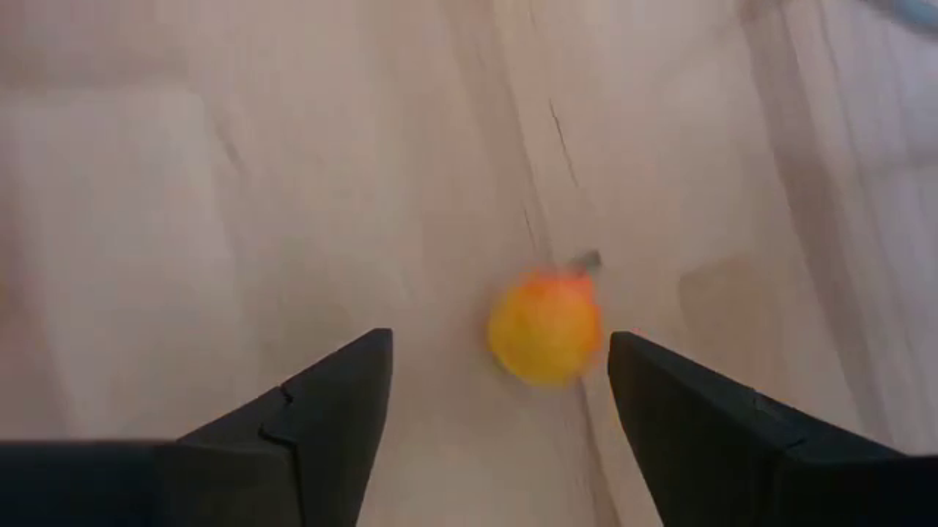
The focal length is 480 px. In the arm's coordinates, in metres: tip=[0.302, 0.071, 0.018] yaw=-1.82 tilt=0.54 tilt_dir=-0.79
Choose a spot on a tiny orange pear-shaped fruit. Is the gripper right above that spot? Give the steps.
Tiny orange pear-shaped fruit: at (545, 327)
Spot straight below the gripper: (465, 339)
Offset right in the picture ~ 0.013 m
Offset up in the picture ~ 0.004 m
Picture right, in the arm's axes = (cos(yaw), sin(yaw)) = (cos(-1.82), sin(-1.82)) = (-0.247, -0.969)
Picture up, in the arm's axes = (-sin(yaw), cos(yaw)) = (0.969, -0.247)
Move = offset right * picture right + offset up * picture up = 0.013 * (-0.247, -0.969) + 0.004 * (0.969, -0.247) = (0.001, -0.014) m
New position = tip + move = (0.302, 0.071) + (0.001, -0.014) = (0.303, 0.057) m
Length of the move = sqrt(0.001**2 + (-0.014)**2) = 0.014 m
Lined up (within 0.02 m)? 0.014 < 0.02, so yes
